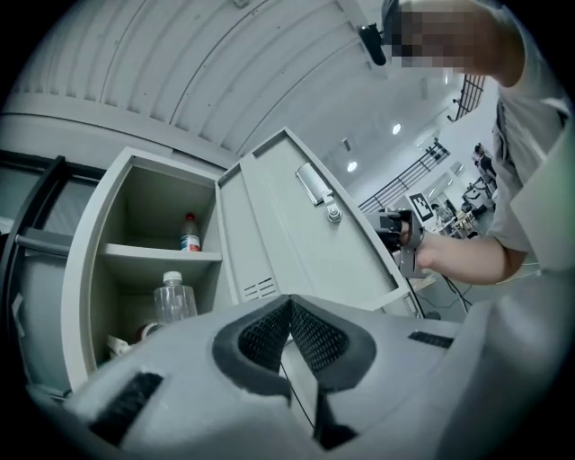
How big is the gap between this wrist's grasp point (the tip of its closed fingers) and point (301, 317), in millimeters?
25

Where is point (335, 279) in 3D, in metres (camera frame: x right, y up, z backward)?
(0.069, -0.071, -0.183)

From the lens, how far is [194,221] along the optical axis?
0.449 meters

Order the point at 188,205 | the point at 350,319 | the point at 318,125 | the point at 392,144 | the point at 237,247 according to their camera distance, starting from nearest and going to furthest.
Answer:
the point at 350,319
the point at 237,247
the point at 188,205
the point at 318,125
the point at 392,144

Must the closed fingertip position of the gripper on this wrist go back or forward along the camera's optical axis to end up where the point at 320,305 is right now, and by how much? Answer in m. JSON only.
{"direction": "back", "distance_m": 0.023}

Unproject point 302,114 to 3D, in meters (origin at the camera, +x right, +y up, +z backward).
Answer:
(0.153, 1.203, -1.143)

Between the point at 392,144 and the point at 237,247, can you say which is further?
the point at 392,144

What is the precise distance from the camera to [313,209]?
230 mm

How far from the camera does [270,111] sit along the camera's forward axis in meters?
1.040

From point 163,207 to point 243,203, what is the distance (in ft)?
1.018

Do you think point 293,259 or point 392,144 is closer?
point 293,259

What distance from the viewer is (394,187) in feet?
17.200

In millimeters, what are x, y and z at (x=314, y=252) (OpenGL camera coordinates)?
(42, -33, -209)

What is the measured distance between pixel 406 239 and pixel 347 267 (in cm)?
11.9

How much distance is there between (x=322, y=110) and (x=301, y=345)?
1.759 meters

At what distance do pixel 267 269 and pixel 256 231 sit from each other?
7.9 cm

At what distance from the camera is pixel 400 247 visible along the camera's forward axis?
0.190 m

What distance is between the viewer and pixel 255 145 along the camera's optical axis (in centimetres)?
130.5

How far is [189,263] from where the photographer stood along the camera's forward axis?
25.2 cm

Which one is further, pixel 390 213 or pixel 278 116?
pixel 278 116

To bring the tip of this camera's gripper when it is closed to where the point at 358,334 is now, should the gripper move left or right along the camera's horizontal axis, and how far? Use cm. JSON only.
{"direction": "right", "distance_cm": 2.6}

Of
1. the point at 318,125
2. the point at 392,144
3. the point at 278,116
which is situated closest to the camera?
the point at 278,116

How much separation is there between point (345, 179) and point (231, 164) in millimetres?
6195

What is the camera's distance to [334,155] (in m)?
4.773

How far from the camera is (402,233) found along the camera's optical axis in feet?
0.607

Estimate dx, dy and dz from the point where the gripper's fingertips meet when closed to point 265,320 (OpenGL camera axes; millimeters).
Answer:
(-21, -2, 36)

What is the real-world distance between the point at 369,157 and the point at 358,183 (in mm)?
1402
